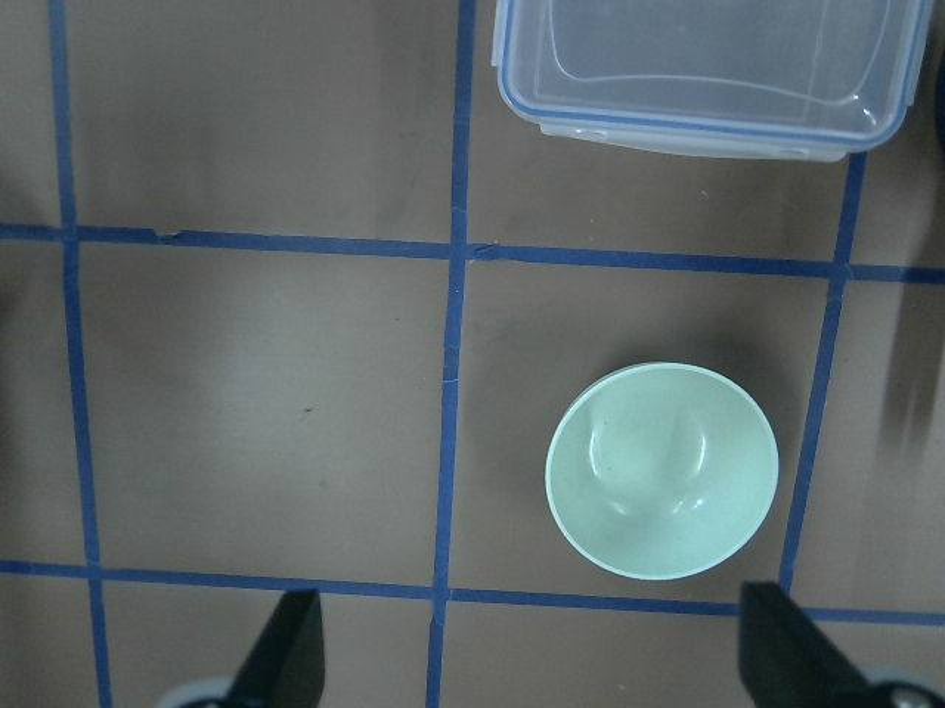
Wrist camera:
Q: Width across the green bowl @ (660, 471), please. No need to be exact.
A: I'd estimate 13 centimetres.
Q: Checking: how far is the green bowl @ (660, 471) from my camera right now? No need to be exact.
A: Its depth is about 45 centimetres.
